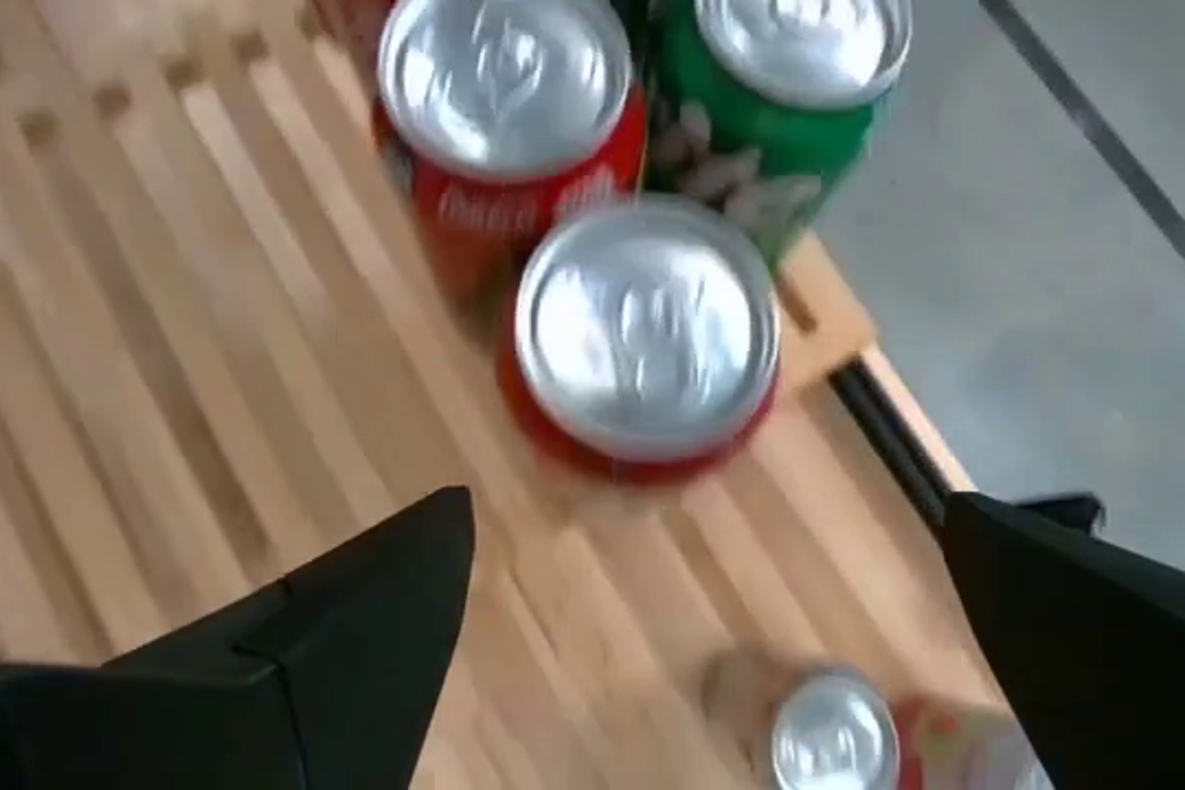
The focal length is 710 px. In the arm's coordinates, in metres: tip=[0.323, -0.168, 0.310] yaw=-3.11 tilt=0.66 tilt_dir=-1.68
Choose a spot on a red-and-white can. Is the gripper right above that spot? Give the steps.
Red-and-white can: pixel (510, 110)
Where the gripper would land: (619, 584)
Offset right in the image ~ -0.041 m
Offset up in the image ~ 0.086 m
Image right, in the arm's axes = (cos(yaw), sin(yaw)) = (cos(-3.11), sin(-3.11)) = (-1.000, -0.032)
Image up, in the arm's axes = (-sin(yaw), cos(yaw)) = (0.032, -1.000)
Move = offset right * image right + offset up * image up = -0.041 * (-1.000, -0.032) + 0.086 * (0.032, -1.000) = (0.044, -0.085) m
New position = tip + move = (0.323, -0.168) + (0.044, -0.085) = (0.367, -0.253) m
Distance to move = sqrt(0.044**2 + (-0.085)**2) = 0.096 m
Lined up (within 0.02 m)? 0.096 >= 0.02, so no
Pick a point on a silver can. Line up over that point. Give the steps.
Silver can: pixel (641, 308)
Where the gripper would land: (619, 584)
Offset right in the image ~ -0.013 m (measured parallel to the ground, though from here the point appears right of the landing spot)
Offset up in the image ~ 0.043 m
Image right, in the arm's axes = (cos(yaw), sin(yaw)) = (cos(-3.11), sin(-3.11)) = (-1.000, -0.032)
Image up, in the arm's axes = (-sin(yaw), cos(yaw)) = (0.032, -1.000)
Move = offset right * image right + offset up * image up = -0.013 * (-1.000, -0.032) + 0.043 * (0.032, -1.000) = (0.014, -0.043) m
New position = tip + move = (0.323, -0.168) + (0.014, -0.043) = (0.337, -0.211) m
Distance to move = sqrt(0.014**2 + (-0.043)**2) = 0.045 m
Lined up already (within 0.02 m)? 0.045 >= 0.02, so no
